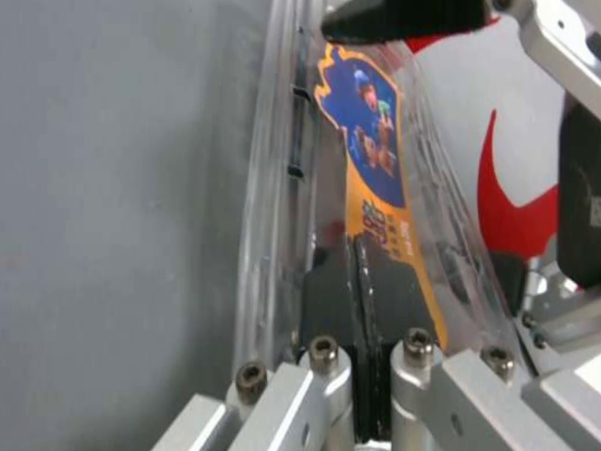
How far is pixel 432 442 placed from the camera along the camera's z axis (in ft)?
0.31

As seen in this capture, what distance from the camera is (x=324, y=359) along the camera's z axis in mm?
93

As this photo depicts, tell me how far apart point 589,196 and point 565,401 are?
79 mm

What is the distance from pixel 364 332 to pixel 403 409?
0.02m

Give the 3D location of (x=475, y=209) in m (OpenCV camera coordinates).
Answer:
(0.123, -0.008, 0.253)

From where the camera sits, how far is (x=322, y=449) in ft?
0.32

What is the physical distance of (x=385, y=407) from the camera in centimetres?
10.3

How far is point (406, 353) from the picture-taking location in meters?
0.09

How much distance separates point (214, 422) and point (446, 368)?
2.05 inches

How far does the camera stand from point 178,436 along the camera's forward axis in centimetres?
7.8

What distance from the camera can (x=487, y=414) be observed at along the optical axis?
2.74 inches

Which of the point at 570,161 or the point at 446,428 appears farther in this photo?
the point at 570,161

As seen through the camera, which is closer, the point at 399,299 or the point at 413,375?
the point at 413,375

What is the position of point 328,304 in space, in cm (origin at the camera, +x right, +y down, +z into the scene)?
(0.9, 1.8, 11.5)

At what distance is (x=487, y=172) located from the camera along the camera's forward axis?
245mm

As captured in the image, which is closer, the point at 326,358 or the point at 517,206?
the point at 326,358
